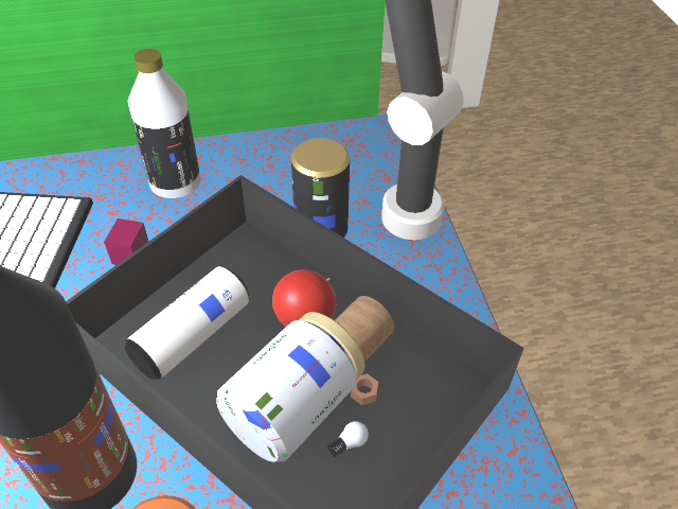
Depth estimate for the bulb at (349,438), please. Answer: Approximately 65.6 centimetres.
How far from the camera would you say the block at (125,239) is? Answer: Approximately 79.9 centimetres.
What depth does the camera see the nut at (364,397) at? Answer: Approximately 69.3 centimetres.
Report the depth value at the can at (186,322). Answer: Approximately 70.7 centimetres.
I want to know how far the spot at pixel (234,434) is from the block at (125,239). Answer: Approximately 26.9 centimetres.
